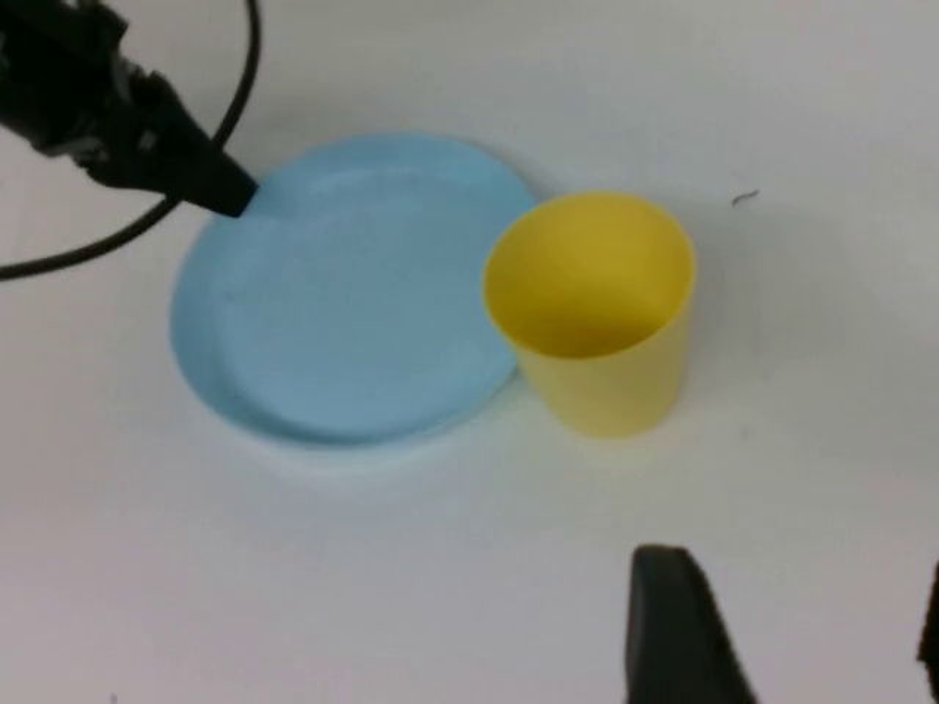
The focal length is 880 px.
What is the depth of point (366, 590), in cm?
37.5
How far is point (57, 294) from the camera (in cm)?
51.4
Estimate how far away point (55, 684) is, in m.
0.39
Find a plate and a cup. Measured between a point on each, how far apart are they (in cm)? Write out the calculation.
Plate: at (330, 323), depth ≈ 44.8 cm
Cup: at (589, 282), depth ≈ 37.7 cm
Gap in the image plane ≈ 12.1 cm
Depth gap = 44.8 - 37.7 = 7.1 cm
Distance = √(gap in the image plane² + depth gap²) = √(12.1² + 7.1²) = 14.0 cm
